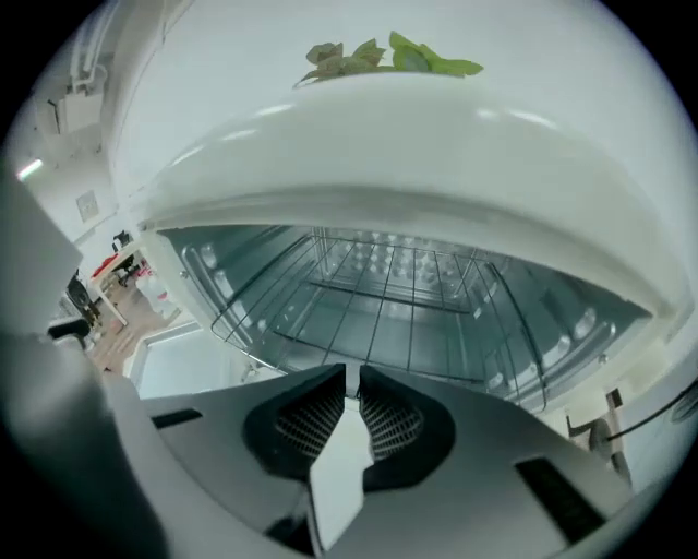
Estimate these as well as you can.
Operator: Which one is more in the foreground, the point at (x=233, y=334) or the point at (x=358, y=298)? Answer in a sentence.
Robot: In the depth comparison of the point at (x=233, y=334) and the point at (x=358, y=298), the closer one is the point at (x=233, y=334).
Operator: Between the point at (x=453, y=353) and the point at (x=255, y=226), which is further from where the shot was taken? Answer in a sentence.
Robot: Of the two, the point at (x=255, y=226) and the point at (x=453, y=353), the farther is the point at (x=453, y=353).
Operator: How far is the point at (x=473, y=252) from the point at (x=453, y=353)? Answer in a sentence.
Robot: Measured in 3D, the distance from the point at (x=473, y=252) to the point at (x=453, y=353) is 0.178 m.
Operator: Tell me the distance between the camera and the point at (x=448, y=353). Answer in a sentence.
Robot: The camera depth at the point at (x=448, y=353) is 0.231 m.
